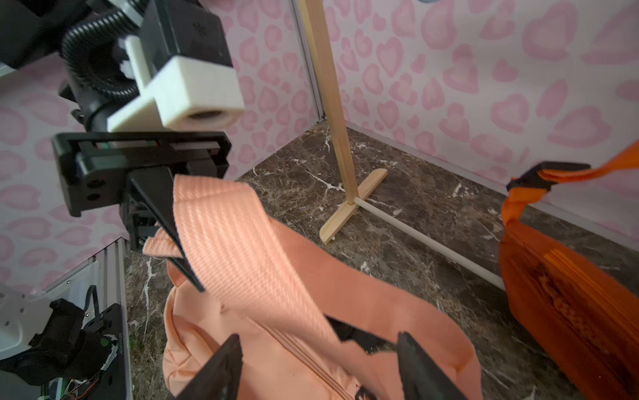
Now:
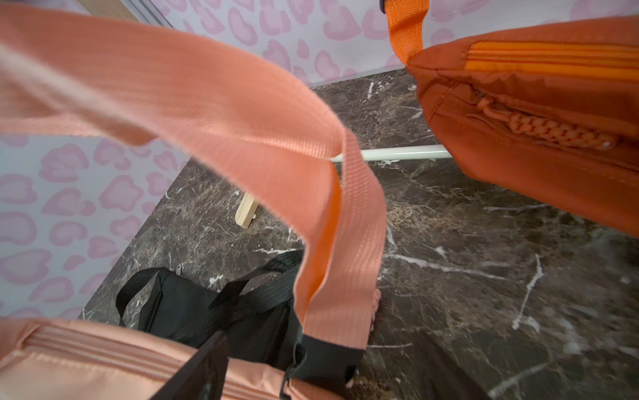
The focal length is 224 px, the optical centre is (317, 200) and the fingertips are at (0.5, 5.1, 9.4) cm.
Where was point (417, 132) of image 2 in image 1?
[483, 251]
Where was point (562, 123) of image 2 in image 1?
[586, 323]
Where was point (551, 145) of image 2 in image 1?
[574, 330]
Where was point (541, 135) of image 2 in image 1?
[571, 320]
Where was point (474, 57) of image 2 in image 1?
[552, 255]
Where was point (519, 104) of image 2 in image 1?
[566, 295]
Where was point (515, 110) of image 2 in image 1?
[561, 294]
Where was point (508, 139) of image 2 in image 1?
[549, 309]
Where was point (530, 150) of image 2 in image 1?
[560, 325]
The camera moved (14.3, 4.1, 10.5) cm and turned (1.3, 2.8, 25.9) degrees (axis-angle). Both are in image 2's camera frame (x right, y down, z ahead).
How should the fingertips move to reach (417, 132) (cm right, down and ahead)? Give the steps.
Same point in image 1: (483, 251)
Lens distortion: small
Corrected for the turn = (483, 251) rotated by (-1.3, -2.8, -25.9) degrees = (474, 181)
Disparity in x = 474 - 417 = 57 px
Pixels from centre = 474 - 317 = 157 px
Depth = (focal length × move right - pixels from centre × move ahead) / disparity = (224 × 14.3 - 157 × 10.5) / 57 = (3203.2 - 1648.5) / 57 = 1554.7 / 57 = 27.3 cm
Right of the camera ≈ 12.2 cm
Down from the camera ≈ -7.7 cm
Offset = (right, down, depth) - fingertips = (12.2, -7.7, 27.3) - (0.5, 5.1, 9.4) = (11.7, -12.8, 17.9) cm
Between the fingers? no
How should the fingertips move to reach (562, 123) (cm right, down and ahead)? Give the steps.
Same point in image 1: (586, 323)
Lens distortion: small, but non-square pixels can throw off triangulation
Estimated depth ≈ 15.3 cm
Right of the camera ≈ 16.9 cm
Down from the camera ≈ -5.0 cm
Offset = (right, down, depth) - fingertips = (16.9, -5.0, 15.3) - (0.5, 5.1, 9.4) = (16.4, -10.1, 5.9) cm
Between the fingers? no
